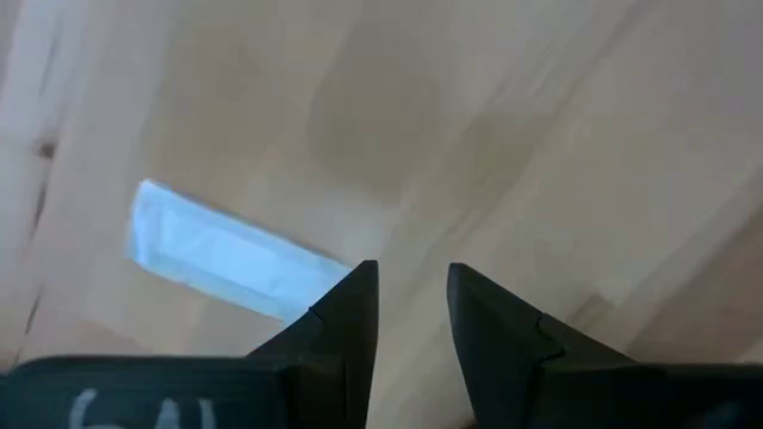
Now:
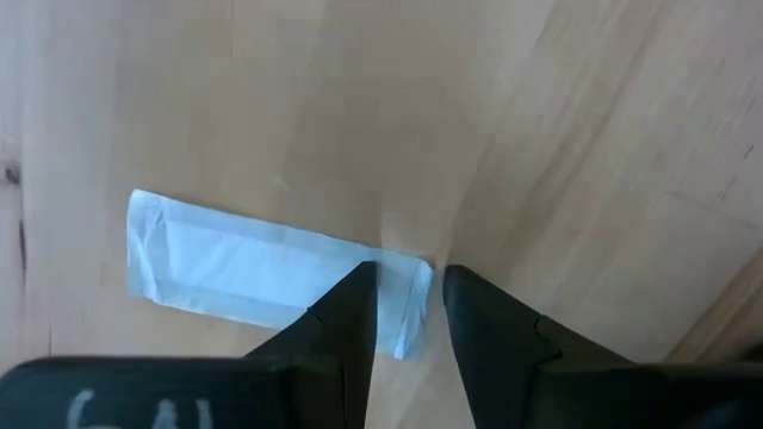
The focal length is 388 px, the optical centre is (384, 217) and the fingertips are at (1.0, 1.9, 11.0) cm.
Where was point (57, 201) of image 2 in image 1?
[79, 177]
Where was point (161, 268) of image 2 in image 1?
[153, 242]
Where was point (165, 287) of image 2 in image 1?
[153, 257]
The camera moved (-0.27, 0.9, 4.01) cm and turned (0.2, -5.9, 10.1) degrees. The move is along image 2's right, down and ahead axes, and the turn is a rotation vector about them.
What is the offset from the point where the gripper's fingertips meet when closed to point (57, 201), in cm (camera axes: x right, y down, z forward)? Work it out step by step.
Same point in image 1: (79, 177)
Lens distortion: small
Without the rotation = (79, 177) rotated by (-0.2, 5.9, -10.1) degrees = (137, 228)
Shift in x = 137 − 57 = 80 px
Pixels from centre = 137 − 384 = -247 px
Depth = (focal length × move right − pixels from centre × move ahead) / shift = (388 × (-0.27) − (-247) × 4.01) / 80 = (-104.76 − (-990.47)) / 80 = 885.71 / 80 = 11.1 cm
Right of the camera ≈ -9.5 cm
Down from the camera ≈ -0.5 cm
Offset = (right, down, depth) − fingertips = (-9.5, -0.5, 11.1) − (1.0, 1.9, 11.0) = (-10.5, -2.4, 0.1) cm
Between the fingers? no
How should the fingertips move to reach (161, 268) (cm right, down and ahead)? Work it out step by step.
Same point in image 1: (153, 242)
Lens distortion: small
Without the rotation = (153, 242) rotated by (-0.2, 5.9, -10.1) degrees = (211, 277)
Shift in x = 211 − 161 = 50 px
Pixels from centre = 211 − 384 = -173 px
Depth = (focal length × move right − pixels from centre × move ahead) / shift = (388 × (-0.27) − (-173) × 4.01) / 50 = (-104.76 − (-693.73)) / 50 = 588.97 / 50 = 11.8 cm
Right of the camera = (x − centre x) × depth / focal length = (161 − 384) × 11.8 / 388 = -6.8 cm
Down from the camera = (y − centre y) × depth / focal length = (268 − 217) × 11.8 / 388 = 1.6 cm
Offset = (right, down, depth) − fingertips = (-6.8, 1.6, 11.8) − (1.0, 1.9, 11.0) = (-7.8, -0.3, 0.8) cm
Between the fingers? no
